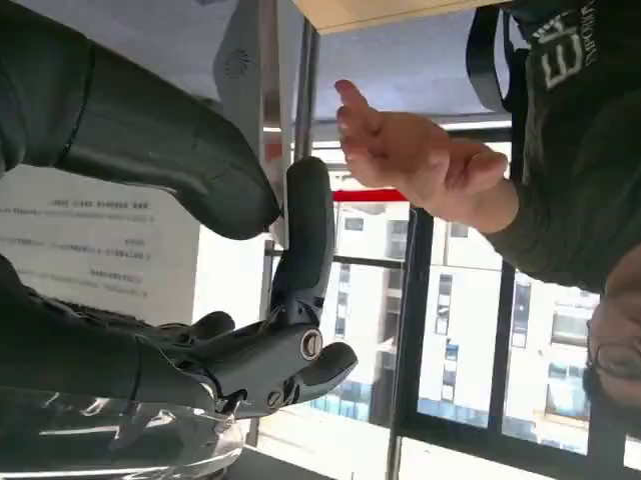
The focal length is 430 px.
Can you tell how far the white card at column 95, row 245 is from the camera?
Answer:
Approx. 3.30 metres.
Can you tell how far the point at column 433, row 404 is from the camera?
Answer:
Approx. 3.20 metres.
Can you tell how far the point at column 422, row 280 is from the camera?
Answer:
Approx. 3.26 metres.
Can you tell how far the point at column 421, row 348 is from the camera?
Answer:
Approx. 3.27 metres.
